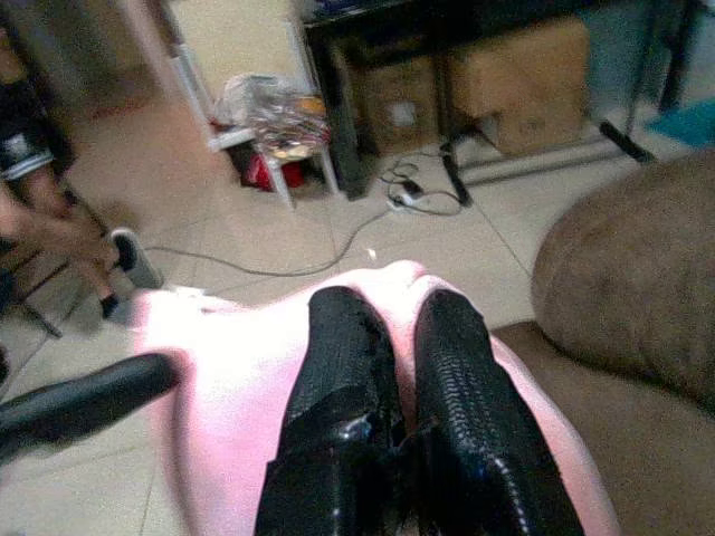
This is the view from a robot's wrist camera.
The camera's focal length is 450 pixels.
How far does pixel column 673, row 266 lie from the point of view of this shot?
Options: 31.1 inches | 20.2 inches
20.2 inches
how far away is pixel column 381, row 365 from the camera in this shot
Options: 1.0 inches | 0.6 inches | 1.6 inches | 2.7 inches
2.7 inches
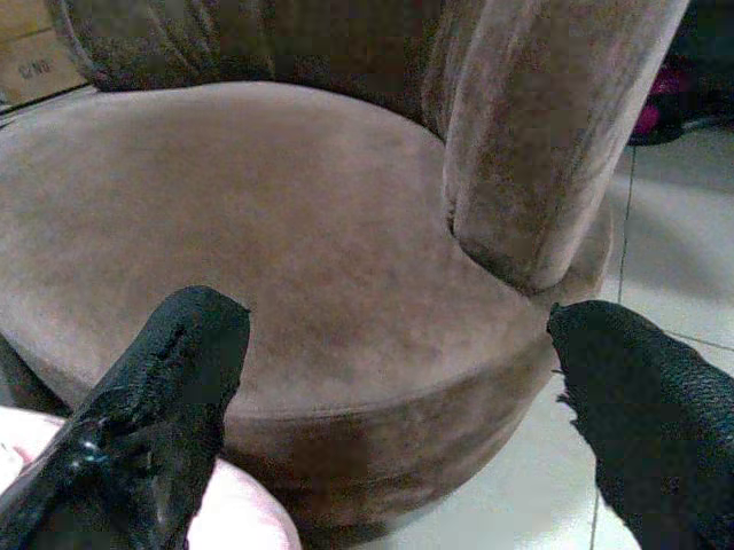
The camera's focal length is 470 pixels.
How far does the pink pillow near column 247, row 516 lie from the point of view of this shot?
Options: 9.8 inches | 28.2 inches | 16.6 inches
9.8 inches
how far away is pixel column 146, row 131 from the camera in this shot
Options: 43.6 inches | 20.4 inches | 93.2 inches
20.4 inches
